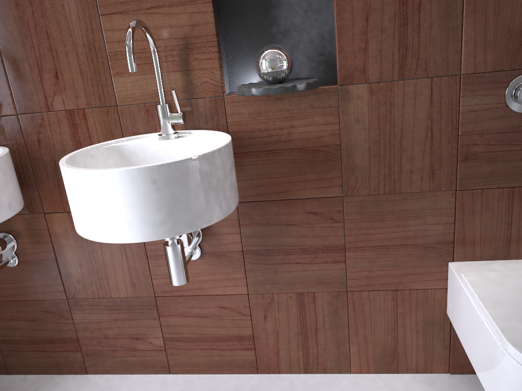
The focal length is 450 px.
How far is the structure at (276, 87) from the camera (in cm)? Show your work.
Edge pixels: (236, 90), (316, 84)
Real size: about 22.1 cm
Size in the image = sqrt((316 - 236)^2 + (90 - 84)^2) = 80 px
Depth = focal length * real size / size in the image = 450 * 22.1 / 80 = 124.3 cm
